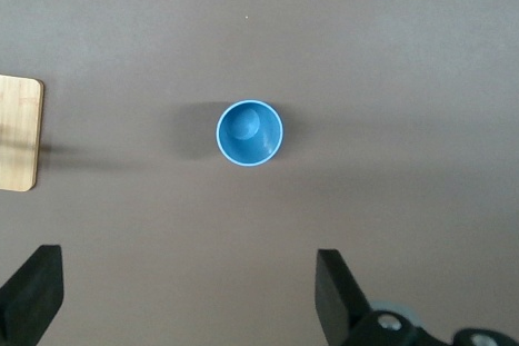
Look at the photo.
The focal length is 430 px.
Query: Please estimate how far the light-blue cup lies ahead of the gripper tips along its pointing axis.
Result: 0.446 m.
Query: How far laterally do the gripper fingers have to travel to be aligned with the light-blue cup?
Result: 0.055 m to the right.
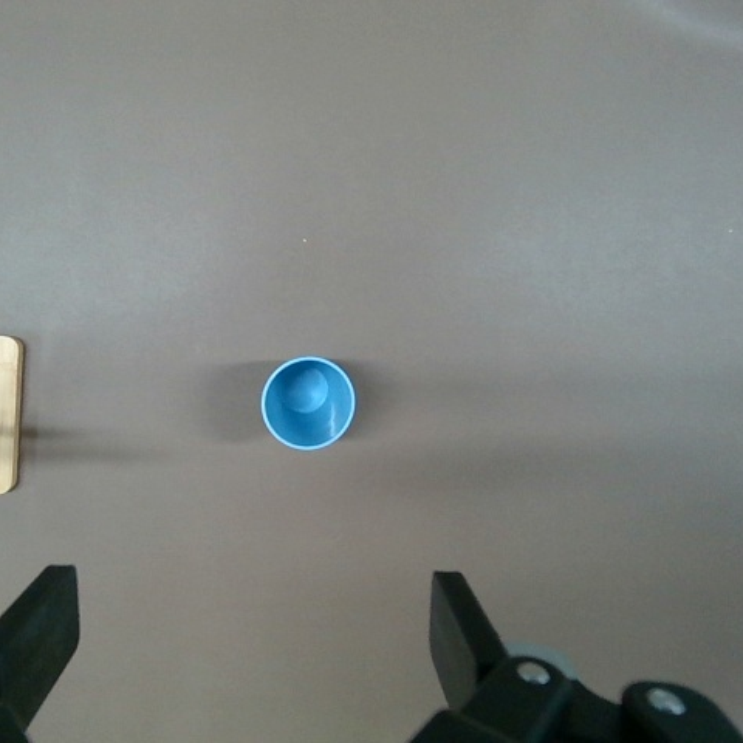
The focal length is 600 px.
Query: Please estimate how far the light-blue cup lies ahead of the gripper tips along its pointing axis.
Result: 0.441 m.
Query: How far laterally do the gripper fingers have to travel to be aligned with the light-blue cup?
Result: 0.024 m to the right.
